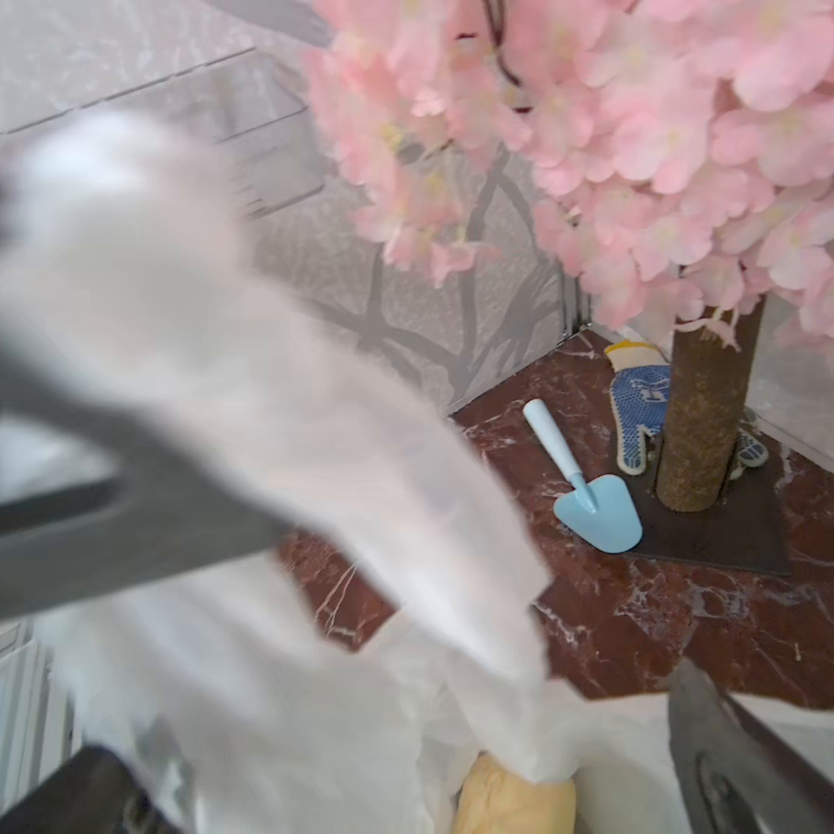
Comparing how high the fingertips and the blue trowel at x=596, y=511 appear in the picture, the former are lower.
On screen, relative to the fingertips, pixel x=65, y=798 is lower.
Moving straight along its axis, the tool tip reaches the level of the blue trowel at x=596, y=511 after 31.6 centimetres.
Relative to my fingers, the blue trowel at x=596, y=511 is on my right.
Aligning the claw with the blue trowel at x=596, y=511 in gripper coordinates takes 16.1 centimetres to the right and 19.5 centimetres down.
